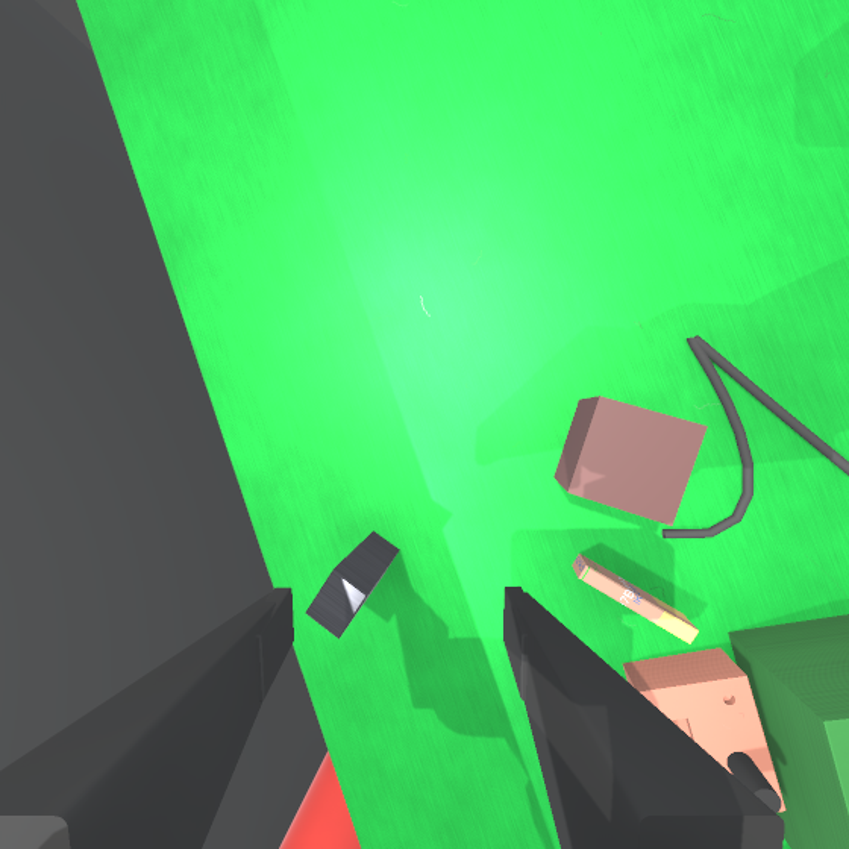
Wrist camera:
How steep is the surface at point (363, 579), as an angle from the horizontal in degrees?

89

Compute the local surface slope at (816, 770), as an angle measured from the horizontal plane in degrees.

90

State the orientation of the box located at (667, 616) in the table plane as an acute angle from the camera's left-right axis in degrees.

29

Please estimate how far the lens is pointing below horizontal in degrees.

80

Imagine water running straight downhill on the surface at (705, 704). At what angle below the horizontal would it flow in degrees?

0

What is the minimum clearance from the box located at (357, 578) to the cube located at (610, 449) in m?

0.105

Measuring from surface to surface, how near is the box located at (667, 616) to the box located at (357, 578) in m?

0.104

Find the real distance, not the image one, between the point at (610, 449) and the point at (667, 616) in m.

0.100

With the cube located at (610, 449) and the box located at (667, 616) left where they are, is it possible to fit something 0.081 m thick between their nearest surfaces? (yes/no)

No

